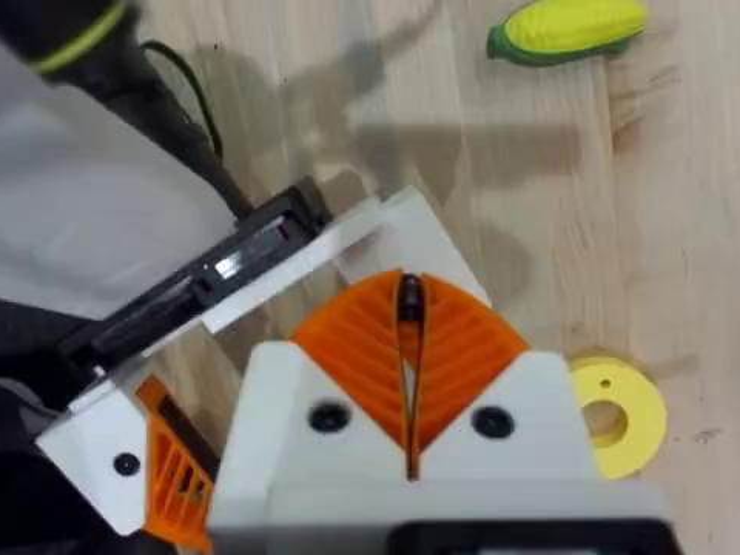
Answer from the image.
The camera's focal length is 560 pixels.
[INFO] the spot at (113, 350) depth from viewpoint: 20.0 centimeters
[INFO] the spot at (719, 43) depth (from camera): 33.8 centimeters
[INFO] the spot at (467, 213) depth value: 37.1 centimeters
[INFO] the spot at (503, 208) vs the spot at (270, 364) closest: the spot at (270, 364)
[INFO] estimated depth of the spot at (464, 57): 34.9 centimeters
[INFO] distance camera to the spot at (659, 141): 35.3 centimeters
